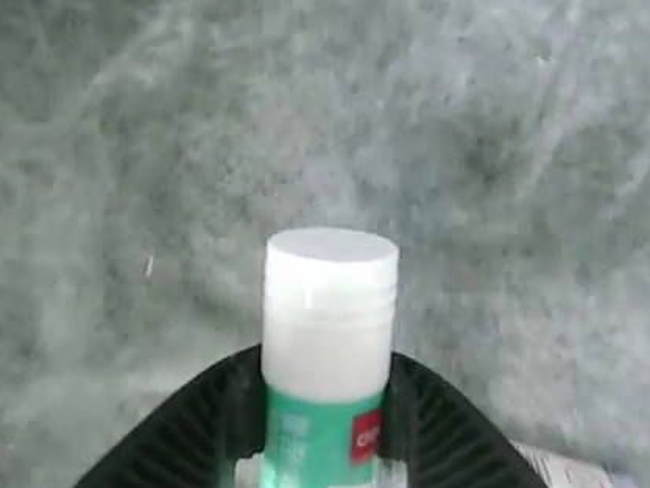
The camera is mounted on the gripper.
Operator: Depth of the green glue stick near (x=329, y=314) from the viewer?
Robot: around 114 mm
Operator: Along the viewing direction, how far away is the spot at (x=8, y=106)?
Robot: around 144 mm
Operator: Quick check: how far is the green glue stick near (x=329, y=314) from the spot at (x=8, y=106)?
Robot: around 80 mm
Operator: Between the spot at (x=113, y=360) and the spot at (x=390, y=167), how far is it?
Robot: around 80 mm
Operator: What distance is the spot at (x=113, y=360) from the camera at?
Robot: around 167 mm
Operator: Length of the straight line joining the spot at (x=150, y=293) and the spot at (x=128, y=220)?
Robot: around 18 mm
